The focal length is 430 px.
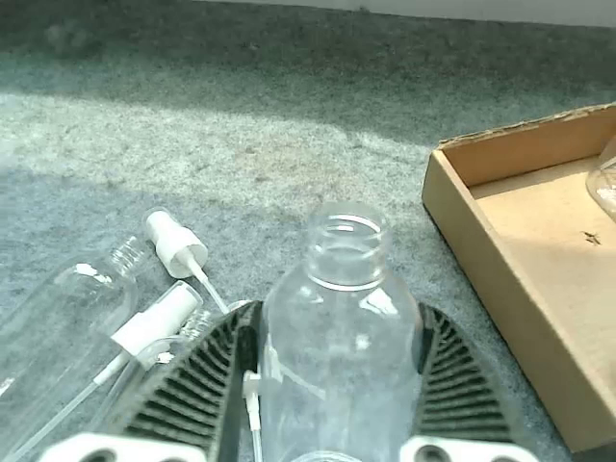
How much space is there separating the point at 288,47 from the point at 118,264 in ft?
0.755

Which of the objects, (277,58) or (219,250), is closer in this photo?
(219,250)

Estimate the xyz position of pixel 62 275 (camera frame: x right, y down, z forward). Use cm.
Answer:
(-14.1, 2.4, 23.9)

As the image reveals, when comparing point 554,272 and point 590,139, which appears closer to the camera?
point 554,272

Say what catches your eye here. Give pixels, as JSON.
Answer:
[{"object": "clear bottle", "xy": [342, 337]}]

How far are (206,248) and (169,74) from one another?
0.587ft

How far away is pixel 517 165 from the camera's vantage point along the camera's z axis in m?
0.274

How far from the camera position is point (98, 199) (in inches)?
10.66

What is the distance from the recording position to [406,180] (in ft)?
0.925

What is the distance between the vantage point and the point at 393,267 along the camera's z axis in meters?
0.243

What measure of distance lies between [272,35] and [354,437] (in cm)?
34.8

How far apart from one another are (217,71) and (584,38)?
31.6cm

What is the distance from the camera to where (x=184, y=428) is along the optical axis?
0.264ft

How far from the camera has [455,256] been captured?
9.60 inches

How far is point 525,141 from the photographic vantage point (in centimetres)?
26.0

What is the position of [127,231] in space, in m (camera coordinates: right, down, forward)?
(-0.113, 0.000, 0.257)

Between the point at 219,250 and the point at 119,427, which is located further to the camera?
the point at 219,250

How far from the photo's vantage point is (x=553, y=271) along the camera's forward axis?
0.790 feet
